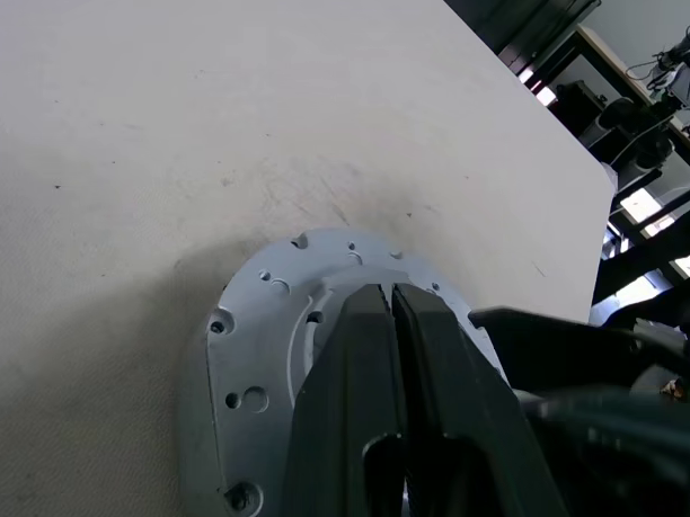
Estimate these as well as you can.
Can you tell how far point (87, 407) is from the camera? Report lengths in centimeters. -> approximately 10.4 centimeters
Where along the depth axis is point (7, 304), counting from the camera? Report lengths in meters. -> approximately 0.106 meters
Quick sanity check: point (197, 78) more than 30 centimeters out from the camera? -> no
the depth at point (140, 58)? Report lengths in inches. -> approximately 7.0 inches
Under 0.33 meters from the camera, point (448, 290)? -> yes
